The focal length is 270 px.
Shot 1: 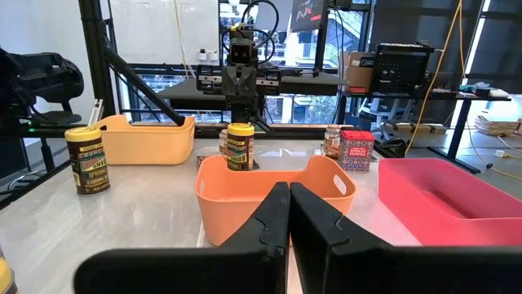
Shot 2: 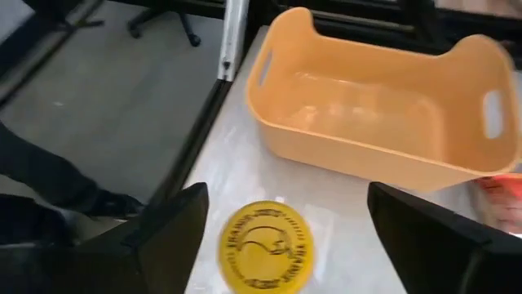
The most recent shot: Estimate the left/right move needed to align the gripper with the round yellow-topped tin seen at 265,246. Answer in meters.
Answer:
left: 0.011
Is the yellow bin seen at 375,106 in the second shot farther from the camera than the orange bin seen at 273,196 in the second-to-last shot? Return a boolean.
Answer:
true
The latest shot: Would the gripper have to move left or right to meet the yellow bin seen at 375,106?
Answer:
right
